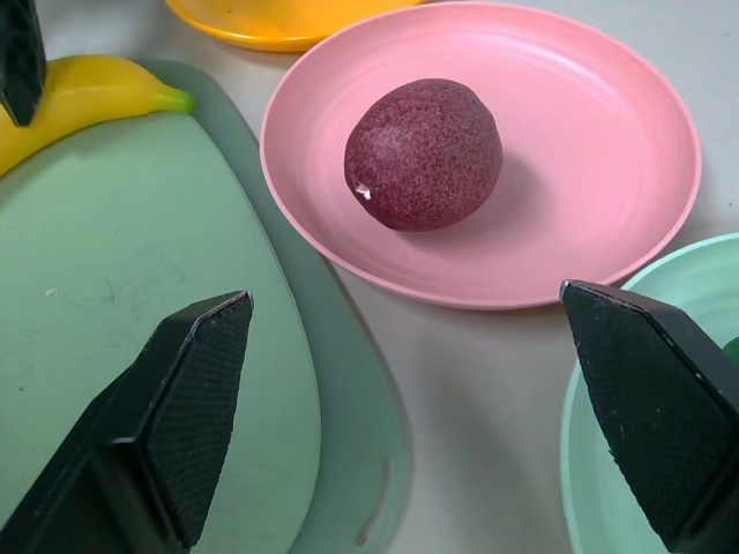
Report the depth value at pixel (584, 326). Answer: Looks like 0.092 m.
Depth of pixel (162, 214) from the viewer? Answer: The camera is 0.218 m from pixel (162, 214).
Length of the straight line joining pixel (584, 326) and pixel (340, 529)? Answer: It's about 0.104 m.
Pixel (162, 214) and pixel (177, 412): distance? Answer: Straight line: 0.177 m.
Say which is more distant from the camera: pixel (207, 240) or pixel (340, 529). Answer: The more distant is pixel (207, 240).
Can you tell if pixel (177, 412) is closer to the camera than pixel (319, 208)? Answer yes or no. Answer: yes
What's the camera's distance to pixel (562, 495)? Answer: It's roughly 0.148 m from the lens.
How far is it from pixel (562, 495) over to pixel (319, 208)? Answer: I'd say 0.147 m.
